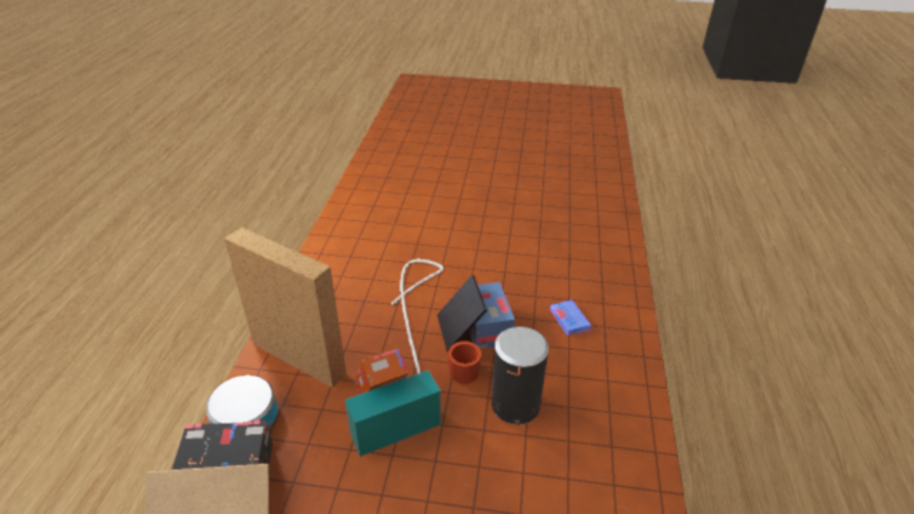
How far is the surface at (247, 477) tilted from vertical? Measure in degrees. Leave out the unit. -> 45
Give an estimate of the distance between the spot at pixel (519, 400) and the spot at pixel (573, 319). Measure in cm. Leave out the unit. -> 22
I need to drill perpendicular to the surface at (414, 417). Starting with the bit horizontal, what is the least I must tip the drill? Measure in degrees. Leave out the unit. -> 0
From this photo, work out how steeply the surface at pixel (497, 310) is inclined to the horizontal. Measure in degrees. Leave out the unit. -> 0
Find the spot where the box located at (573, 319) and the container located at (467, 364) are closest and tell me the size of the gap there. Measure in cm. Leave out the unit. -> 15
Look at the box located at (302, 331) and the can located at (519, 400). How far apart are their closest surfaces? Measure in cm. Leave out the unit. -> 21
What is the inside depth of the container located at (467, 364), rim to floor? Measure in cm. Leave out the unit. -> 4
